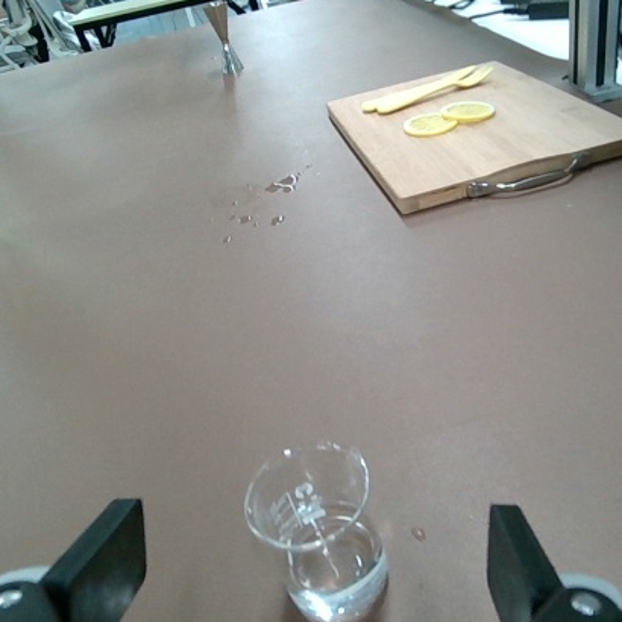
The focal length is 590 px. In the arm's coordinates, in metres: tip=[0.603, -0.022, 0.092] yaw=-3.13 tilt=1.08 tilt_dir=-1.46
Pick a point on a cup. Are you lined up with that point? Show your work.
Cup: pixel (307, 496)
Spot straight below the gripper: below the picture
Error right in the picture ≈ -0.032 m
Error up in the picture ≈ 0.079 m
Picture right, in the arm's axes = (cos(yaw), sin(yaw)) = (cos(-3.13), sin(-3.13)) = (-1.000, -0.012)
Picture up, in the arm's axes = (-sin(yaw), cos(yaw)) = (0.012, -1.000)
Move = error right · picture right + error up · picture up = -0.032 · (-1.000, -0.012) + 0.079 · (0.012, -1.000) = (0.033, -0.079) m
Target = tip + move = (0.603, -0.022) + (0.033, -0.079) = (0.636, -0.101) m
Length of the move = √(0.033² + (-0.079)²) = 0.086 m
Lined up (within 0.02 m)? 0.086 ≥ 0.02, so no
